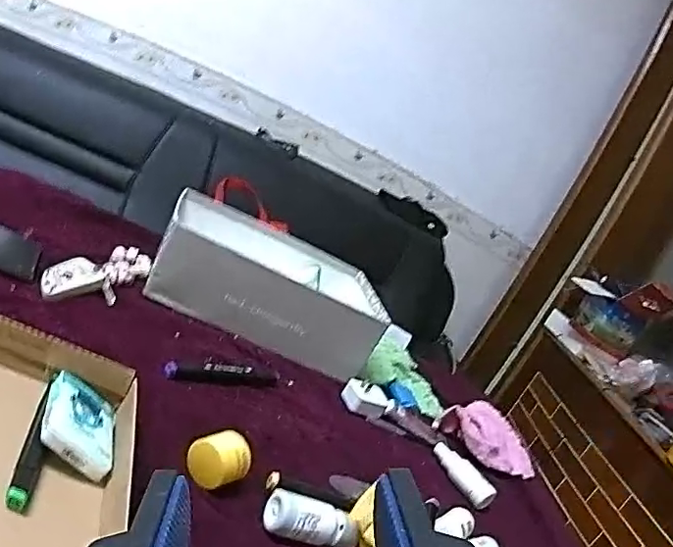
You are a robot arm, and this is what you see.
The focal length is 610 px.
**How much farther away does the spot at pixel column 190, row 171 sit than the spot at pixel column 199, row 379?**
Roughly 1015 millimeters.

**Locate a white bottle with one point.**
column 308, row 520

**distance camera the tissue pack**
Roughly 358 millimeters.

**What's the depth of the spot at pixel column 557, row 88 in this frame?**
Roughly 1950 millimeters.

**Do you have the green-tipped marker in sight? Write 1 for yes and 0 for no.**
1

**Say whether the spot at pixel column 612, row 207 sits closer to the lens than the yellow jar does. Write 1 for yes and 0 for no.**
0

